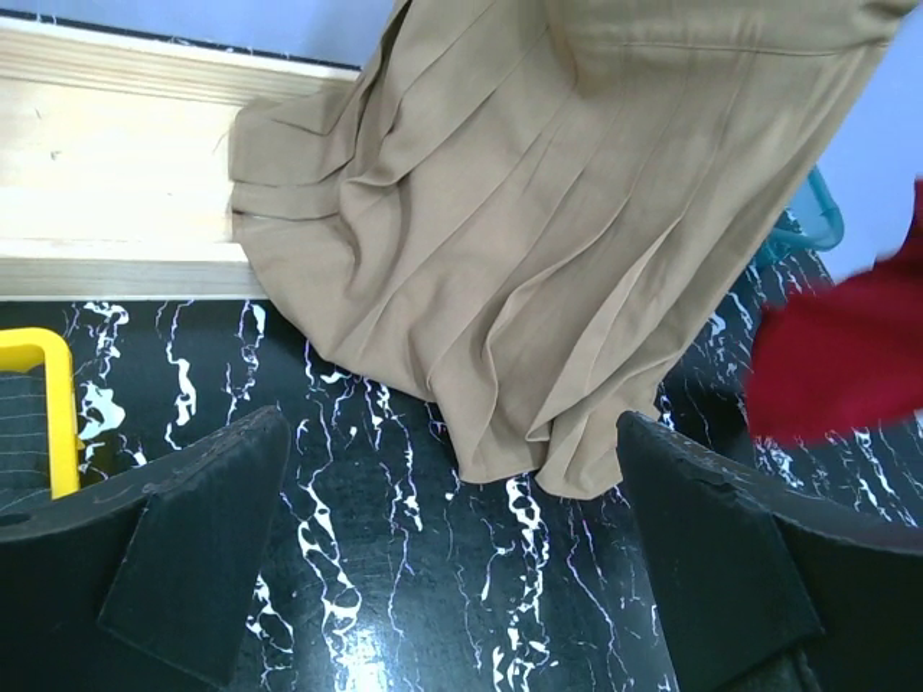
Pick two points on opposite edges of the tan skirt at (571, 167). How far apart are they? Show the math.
Real size ≈ 31.7 cm
Edges: (379, 48), (739, 271)
Apparent size = √((739 - 379)² + (271 - 48)²) = 423 px
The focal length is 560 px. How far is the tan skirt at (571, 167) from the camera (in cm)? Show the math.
Distance = focal length × real size / apparent size = 560 × 31.7 / 423 = 42.0 cm
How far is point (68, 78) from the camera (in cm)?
48.5
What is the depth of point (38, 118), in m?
0.47
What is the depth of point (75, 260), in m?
0.38
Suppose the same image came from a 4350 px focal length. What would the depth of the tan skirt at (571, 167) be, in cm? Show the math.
Distance = focal length × real size / apparent size = 4350 × 31.7 / 423 = 326.0 cm
